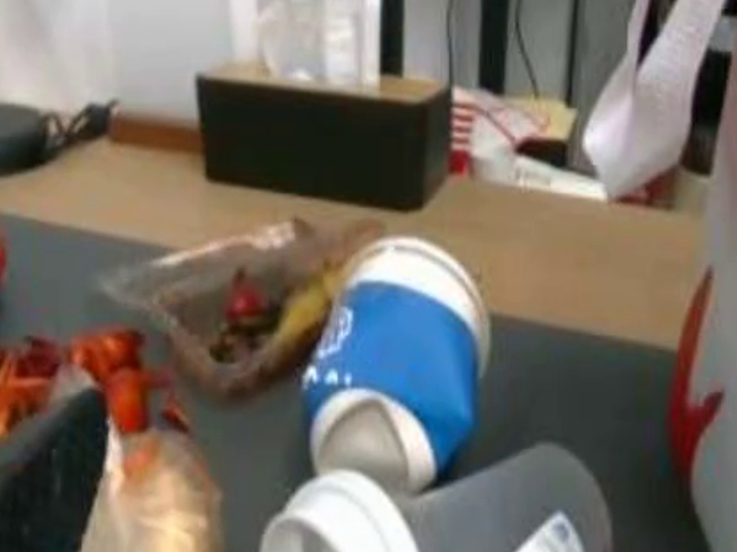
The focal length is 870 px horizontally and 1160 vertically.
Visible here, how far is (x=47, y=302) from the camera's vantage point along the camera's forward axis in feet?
2.121

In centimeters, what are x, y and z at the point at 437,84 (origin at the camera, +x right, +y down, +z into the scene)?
(6.8, -13.9, 85.6)

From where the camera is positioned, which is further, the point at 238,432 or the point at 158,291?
the point at 158,291

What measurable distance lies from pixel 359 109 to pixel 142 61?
286 millimetres

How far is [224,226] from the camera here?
78.4 centimetres

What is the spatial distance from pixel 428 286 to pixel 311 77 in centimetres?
41.0

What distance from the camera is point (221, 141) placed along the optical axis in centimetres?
85.7

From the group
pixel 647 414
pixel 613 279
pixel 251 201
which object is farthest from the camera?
pixel 251 201

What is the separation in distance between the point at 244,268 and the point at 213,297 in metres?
0.029

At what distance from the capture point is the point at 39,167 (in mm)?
907

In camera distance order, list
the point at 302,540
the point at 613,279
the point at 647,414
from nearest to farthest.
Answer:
the point at 302,540 → the point at 647,414 → the point at 613,279

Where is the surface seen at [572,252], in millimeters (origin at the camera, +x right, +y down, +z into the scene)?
(175, -14, 737)

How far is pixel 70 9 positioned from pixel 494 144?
0.618 meters

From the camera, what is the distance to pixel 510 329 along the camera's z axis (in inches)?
24.45

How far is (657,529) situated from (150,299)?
353 millimetres

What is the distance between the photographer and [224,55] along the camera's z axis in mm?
921

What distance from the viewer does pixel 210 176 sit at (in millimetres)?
876

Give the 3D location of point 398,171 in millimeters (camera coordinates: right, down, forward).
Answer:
(28, -71, 802)

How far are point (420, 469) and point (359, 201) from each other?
42.6 cm

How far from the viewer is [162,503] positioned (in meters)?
0.334

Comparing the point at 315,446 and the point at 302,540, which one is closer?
the point at 302,540

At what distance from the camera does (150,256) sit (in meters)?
0.716

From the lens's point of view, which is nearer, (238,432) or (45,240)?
(238,432)
